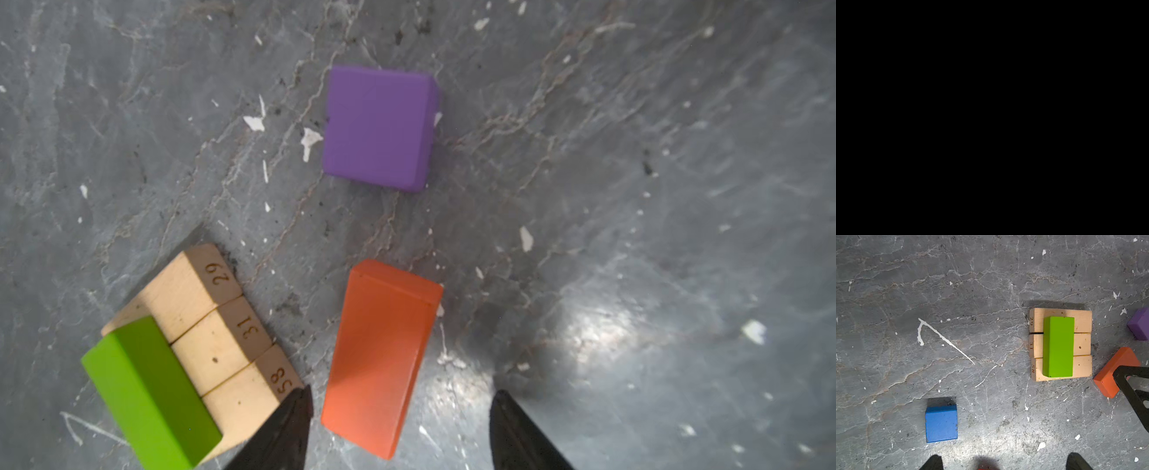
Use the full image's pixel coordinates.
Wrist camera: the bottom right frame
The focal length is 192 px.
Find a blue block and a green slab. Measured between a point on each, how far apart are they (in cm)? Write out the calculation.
Blue block: pixel (942, 423), depth ≈ 18.8 cm
Green slab: pixel (1058, 346), depth ≈ 20.3 cm
Gap in the image plane ≈ 13.9 cm
Depth gap = 20.3 - 18.8 = 1.5 cm
Straight-line distance = √(gap in the image plane² + depth gap²) = √(13.9² + 1.5²) = 14.0 cm
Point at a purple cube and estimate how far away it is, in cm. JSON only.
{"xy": [1143, 323], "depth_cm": 25.0}
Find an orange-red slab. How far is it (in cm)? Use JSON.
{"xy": [1108, 380], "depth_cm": 24.1}
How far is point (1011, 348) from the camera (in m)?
0.219
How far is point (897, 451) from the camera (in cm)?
19.3
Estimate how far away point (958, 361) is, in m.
0.203
